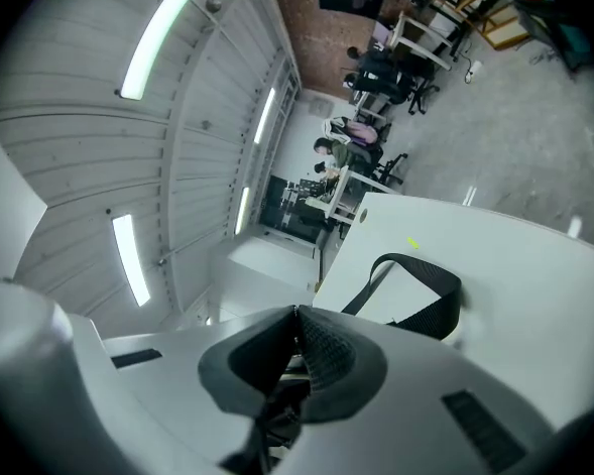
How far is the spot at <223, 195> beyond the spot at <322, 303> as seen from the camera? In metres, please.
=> 2.55 meters
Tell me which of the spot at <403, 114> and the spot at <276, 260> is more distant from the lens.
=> The spot at <276, 260>
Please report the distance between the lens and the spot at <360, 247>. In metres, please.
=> 0.47 meters
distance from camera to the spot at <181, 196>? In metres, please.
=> 2.02 meters
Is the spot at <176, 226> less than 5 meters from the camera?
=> Yes
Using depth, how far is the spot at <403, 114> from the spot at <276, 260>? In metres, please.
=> 4.23 meters
